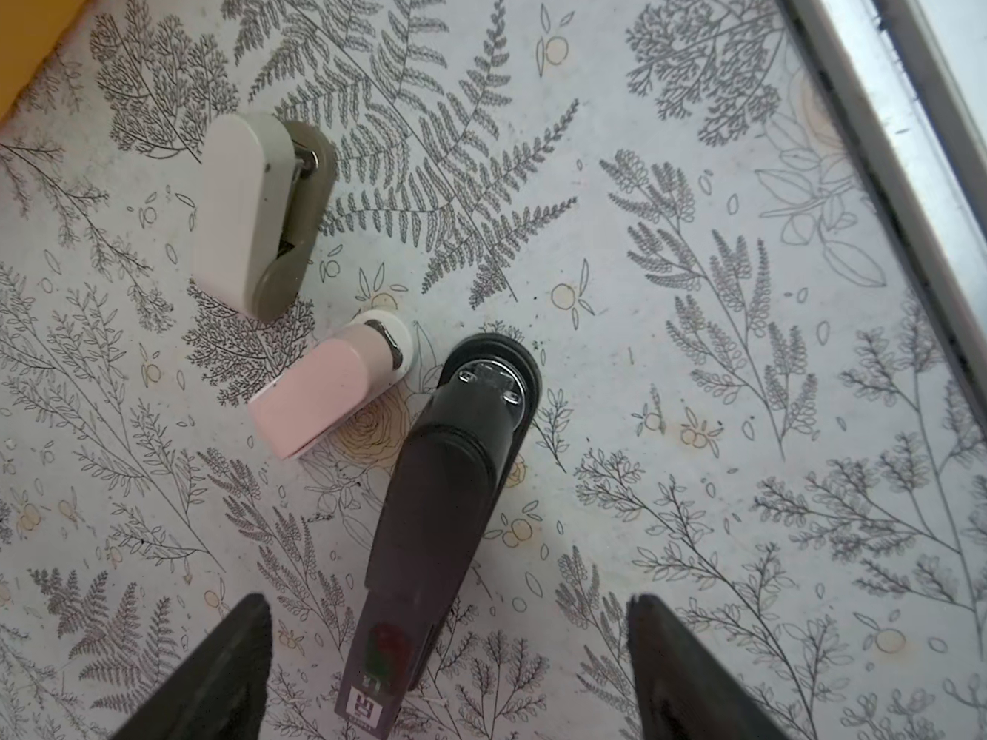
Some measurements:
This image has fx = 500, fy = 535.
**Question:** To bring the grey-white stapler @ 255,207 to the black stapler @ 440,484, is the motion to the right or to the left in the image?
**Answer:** right

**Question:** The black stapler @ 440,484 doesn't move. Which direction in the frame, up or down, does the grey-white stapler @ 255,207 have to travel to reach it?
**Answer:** down

